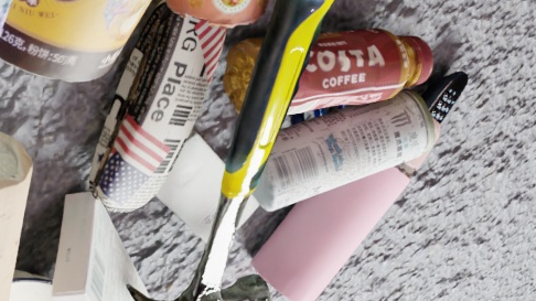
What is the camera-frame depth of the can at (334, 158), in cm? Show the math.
Edges: (253, 192), (437, 126)
Physical size across the view ≈ 15.5 cm
Apparent size = √((437 − 253)² + (192 − 126)²) = 195 px
Focal length ≈ 1010 px
Depth = focal length × physical size / apparent size = 1010 × 15.5 / 195 = 80.3 cm
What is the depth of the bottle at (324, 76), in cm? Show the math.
Edges: (224, 79), (433, 63)
Physical size across the view ≈ 15.7 cm
Apparent size = √((433 − 224)² + (79 − 63)²) = 210 px
Depth = focal length × physical size / apparent size = 1010 × 15.7 / 210 = 75.5 cm
